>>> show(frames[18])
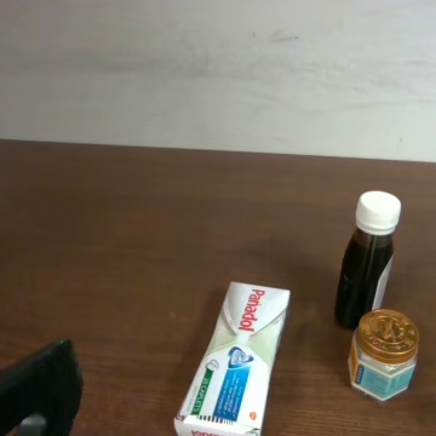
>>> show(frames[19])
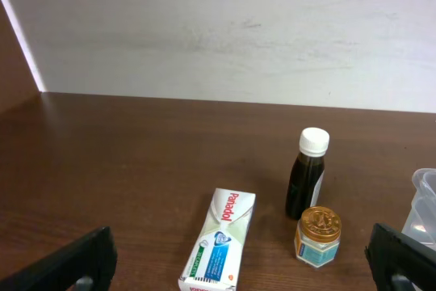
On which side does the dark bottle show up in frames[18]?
right
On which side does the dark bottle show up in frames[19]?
right
